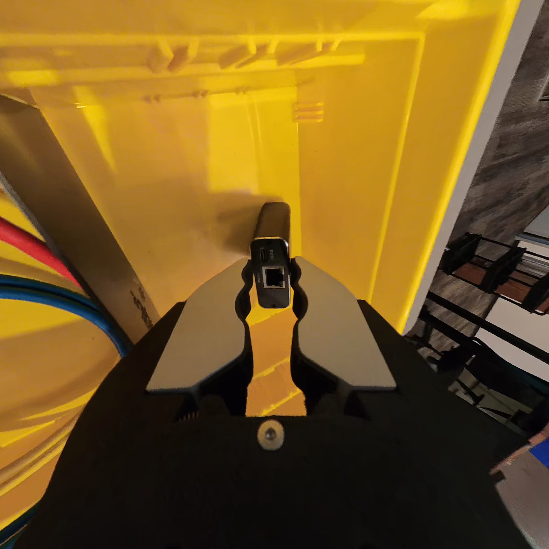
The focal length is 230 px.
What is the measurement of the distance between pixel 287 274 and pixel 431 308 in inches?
120.17

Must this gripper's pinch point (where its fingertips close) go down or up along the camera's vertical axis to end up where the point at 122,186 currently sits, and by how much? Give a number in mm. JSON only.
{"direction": "up", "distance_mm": 41}

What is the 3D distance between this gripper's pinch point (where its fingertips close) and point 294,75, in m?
0.097

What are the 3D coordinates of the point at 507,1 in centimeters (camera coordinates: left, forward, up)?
(-6.8, 6.7, 7.9)

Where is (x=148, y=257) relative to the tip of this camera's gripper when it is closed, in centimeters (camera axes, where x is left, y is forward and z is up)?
(8.1, 0.5, 0.4)

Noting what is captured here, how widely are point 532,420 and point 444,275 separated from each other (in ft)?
4.186

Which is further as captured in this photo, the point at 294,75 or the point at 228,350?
the point at 294,75

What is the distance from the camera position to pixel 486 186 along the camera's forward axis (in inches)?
74.22

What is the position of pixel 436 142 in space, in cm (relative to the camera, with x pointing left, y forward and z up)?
(-6.7, 9.5, 5.5)

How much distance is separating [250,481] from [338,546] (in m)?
0.017

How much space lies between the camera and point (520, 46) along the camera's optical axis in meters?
0.230

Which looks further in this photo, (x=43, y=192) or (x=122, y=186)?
(x=122, y=186)

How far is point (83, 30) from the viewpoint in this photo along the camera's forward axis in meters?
0.046

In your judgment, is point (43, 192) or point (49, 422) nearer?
point (43, 192)

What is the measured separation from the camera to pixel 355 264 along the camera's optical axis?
162 millimetres

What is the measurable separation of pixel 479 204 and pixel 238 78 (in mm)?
2636

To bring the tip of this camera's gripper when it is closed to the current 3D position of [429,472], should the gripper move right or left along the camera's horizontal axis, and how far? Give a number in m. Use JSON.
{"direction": "right", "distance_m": 0.031}

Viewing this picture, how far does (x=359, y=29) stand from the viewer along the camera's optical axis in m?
0.070

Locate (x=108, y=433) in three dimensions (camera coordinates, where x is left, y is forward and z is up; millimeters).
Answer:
(39, 54, -37)

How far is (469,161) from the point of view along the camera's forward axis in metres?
0.285

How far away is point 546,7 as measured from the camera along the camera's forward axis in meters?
1.240

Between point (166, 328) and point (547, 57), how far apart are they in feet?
8.657

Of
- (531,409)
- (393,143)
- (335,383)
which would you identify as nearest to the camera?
(335,383)

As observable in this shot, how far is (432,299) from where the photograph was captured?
1.572 m

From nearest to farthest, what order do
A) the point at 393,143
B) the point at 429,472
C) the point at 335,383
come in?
the point at 429,472
the point at 335,383
the point at 393,143

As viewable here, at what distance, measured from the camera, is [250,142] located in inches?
5.77

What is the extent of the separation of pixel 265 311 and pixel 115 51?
19.8cm
